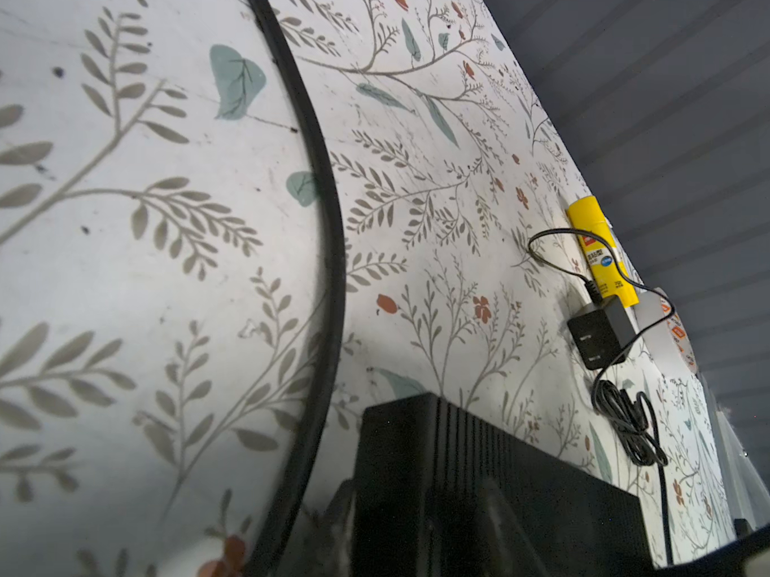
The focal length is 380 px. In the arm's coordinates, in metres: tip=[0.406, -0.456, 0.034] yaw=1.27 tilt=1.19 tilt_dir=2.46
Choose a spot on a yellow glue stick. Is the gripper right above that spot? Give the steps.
Yellow glue stick: pixel (600, 258)
Going straight down, the gripper lands at: (412, 505)
Gap right in the image ≈ 0.228 m
Gap up in the image ≈ 0.187 m
Image right, in the arm's axes = (cos(yaw), sin(yaw)) = (cos(1.27), sin(1.27)) = (0.296, 0.955)
Image up, in the arm's axes = (-sin(yaw), cos(yaw)) = (-0.955, 0.296)
Move = gap right × image right + gap up × image up = 0.228 × (0.296, 0.955) + 0.187 × (-0.955, 0.296) = (-0.111, 0.273) m
Target = tip + move = (0.406, -0.456) + (-0.111, 0.273) = (0.295, -0.183) m
Distance to move = √((-0.111)² + 0.273²) = 0.295 m
Lined up (within 0.02 m)? 0.295 ≥ 0.02, so no
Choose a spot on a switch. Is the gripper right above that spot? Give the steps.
Switch: pixel (549, 492)
Going straight down, the gripper lands at: (412, 505)
Gap right in the image ≈ 0.059 m
Gap up in the image ≈ 0.006 m
Image right, in the arm's axes = (cos(yaw), sin(yaw)) = (cos(1.27), sin(1.27)) = (0.296, 0.955)
Image up, in the arm's axes = (-sin(yaw), cos(yaw)) = (-0.955, 0.296)
Move = gap right × image right + gap up × image up = 0.059 × (0.296, 0.955) + 0.006 × (-0.955, 0.296) = (0.012, 0.058) m
Target = tip + move = (0.406, -0.456) + (0.012, 0.058) = (0.418, -0.398) m
Distance to move = √(0.012² + 0.058²) = 0.059 m
Lined up (within 0.02 m)? 0.059 ≥ 0.02, so no
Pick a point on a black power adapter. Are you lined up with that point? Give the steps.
Black power adapter: pixel (600, 334)
Going straight down, the gripper lands at: (412, 505)
Gap right in the image ≈ 0.169 m
Gap up in the image ≈ 0.100 m
Image right, in the arm's axes = (cos(yaw), sin(yaw)) = (cos(1.27), sin(1.27)) = (0.296, 0.955)
Image up, in the arm's axes = (-sin(yaw), cos(yaw)) = (-0.955, 0.296)
Move = gap right × image right + gap up × image up = 0.169 × (0.296, 0.955) + 0.100 × (-0.955, 0.296) = (-0.045, 0.191) m
Target = tip + move = (0.406, -0.456) + (-0.045, 0.191) = (0.361, -0.265) m
Distance to move = √((-0.045)² + 0.191²) = 0.196 m
Lined up (within 0.02 m)? 0.196 ≥ 0.02, so no
